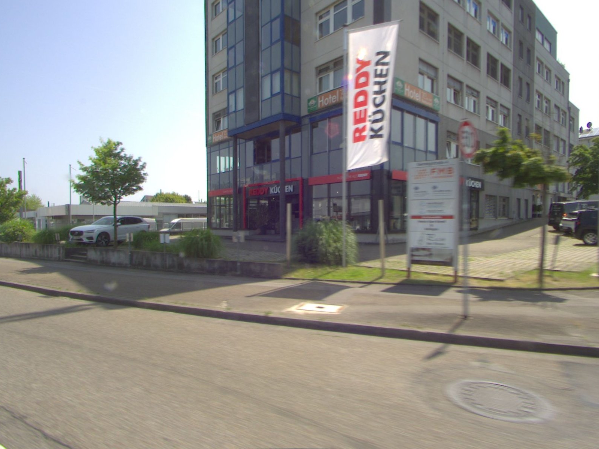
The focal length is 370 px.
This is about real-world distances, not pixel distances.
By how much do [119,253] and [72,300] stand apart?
719 cm

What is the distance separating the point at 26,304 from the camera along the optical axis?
7.73 metres

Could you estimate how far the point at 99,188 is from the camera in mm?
15004

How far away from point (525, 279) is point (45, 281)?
12.8 m

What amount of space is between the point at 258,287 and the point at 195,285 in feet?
5.49

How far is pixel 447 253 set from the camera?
8.95 meters

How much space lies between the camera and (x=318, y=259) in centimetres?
1169

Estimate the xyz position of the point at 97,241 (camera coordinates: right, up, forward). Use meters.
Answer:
(-10.70, -0.89, 19.31)

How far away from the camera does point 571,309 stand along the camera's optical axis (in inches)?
245

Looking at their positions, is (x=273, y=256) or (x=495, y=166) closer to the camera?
(x=495, y=166)

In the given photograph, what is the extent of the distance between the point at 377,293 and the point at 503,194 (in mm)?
26114

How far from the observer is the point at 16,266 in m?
14.6

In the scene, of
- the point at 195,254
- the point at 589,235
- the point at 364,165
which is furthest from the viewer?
the point at 589,235

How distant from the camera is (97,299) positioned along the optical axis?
326 inches

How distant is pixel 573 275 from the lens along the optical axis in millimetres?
9040

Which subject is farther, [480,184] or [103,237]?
[480,184]

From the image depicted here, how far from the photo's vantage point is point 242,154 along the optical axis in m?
28.0

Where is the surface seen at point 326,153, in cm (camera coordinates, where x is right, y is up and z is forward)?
(155, 395, 2148)

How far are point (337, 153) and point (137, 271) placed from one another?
12.5 m

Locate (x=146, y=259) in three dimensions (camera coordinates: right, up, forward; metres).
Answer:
(-5.85, -1.29, 13.95)

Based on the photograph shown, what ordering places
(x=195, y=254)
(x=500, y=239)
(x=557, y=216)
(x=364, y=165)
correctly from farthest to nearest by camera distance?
1. (x=557, y=216)
2. (x=500, y=239)
3. (x=195, y=254)
4. (x=364, y=165)

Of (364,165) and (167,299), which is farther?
(364,165)

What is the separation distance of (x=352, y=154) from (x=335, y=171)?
989 cm
